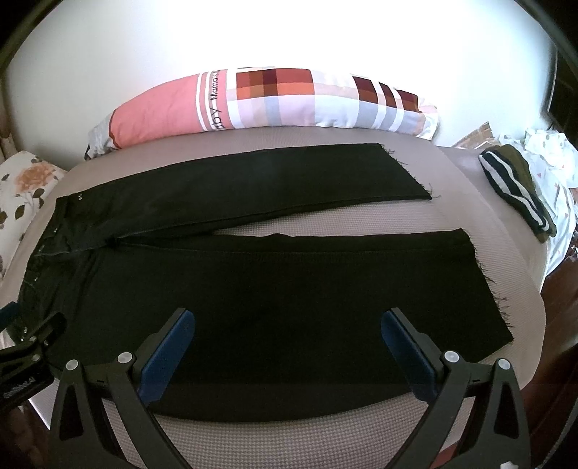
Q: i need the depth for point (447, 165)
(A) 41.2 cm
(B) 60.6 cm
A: (A) 41.2 cm
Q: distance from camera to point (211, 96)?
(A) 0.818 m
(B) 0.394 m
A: (B) 0.394 m
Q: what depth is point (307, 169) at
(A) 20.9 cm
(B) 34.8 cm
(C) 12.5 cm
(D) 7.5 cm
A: (B) 34.8 cm
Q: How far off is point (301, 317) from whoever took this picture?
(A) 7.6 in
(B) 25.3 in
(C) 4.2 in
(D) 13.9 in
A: (A) 7.6 in
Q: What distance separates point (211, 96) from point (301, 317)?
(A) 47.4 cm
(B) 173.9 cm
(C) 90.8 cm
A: (A) 47.4 cm
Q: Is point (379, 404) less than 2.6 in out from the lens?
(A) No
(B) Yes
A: (A) No
